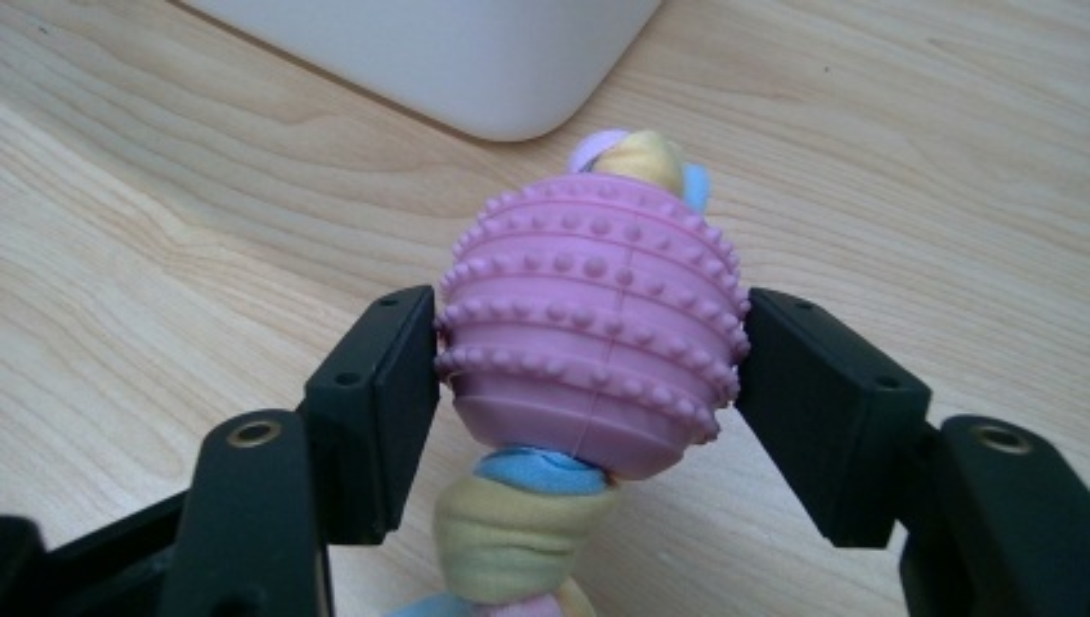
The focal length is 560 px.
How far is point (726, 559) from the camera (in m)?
0.15
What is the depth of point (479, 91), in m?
0.18
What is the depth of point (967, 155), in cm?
21.4
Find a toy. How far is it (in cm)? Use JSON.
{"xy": [592, 332], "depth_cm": 7.0}
